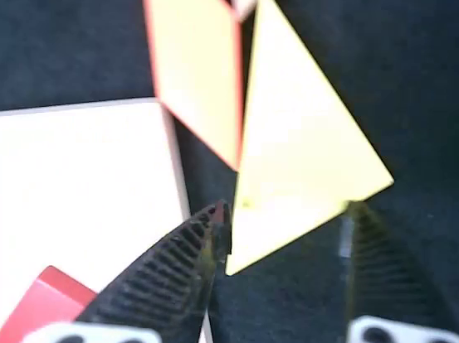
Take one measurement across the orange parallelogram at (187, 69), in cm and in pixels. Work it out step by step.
Actual size: about 2.9 cm
Endpoints: (153, 74), (242, 63)
Apparent size = sqrt((242 - 153)^2 + (74 - 63)^2) = 90 px
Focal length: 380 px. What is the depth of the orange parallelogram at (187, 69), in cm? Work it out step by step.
Depth = focal length * actual size / apparent size = 380 * 2.9 / 90 = 12.2 cm
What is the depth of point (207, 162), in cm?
12.9
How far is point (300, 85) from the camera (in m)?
0.113
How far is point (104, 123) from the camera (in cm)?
12.3
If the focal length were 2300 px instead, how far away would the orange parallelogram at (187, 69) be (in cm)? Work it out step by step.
Depth = focal length * actual size / apparent size = 2300 * 2.9 / 90 = 74.1 cm
